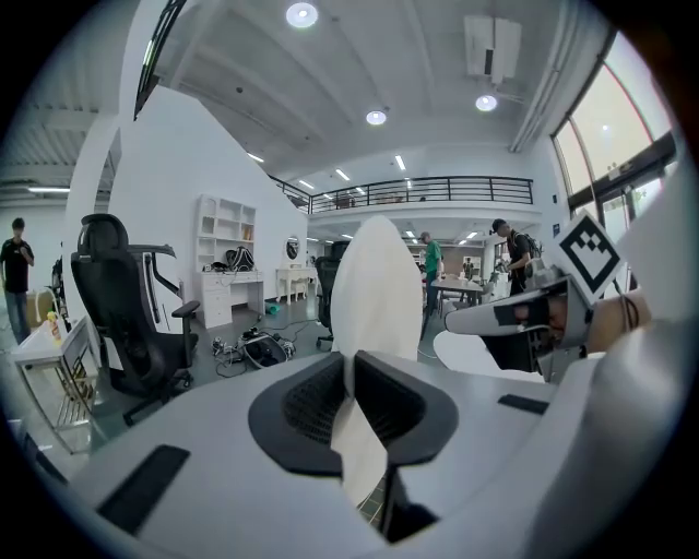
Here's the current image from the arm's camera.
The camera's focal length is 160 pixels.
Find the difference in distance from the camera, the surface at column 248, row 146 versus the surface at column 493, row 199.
approx. 1.65m
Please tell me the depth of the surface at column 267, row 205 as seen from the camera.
approx. 2.96m
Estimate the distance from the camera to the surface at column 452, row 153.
approx. 4.21m
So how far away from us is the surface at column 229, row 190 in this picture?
approx. 2.23m
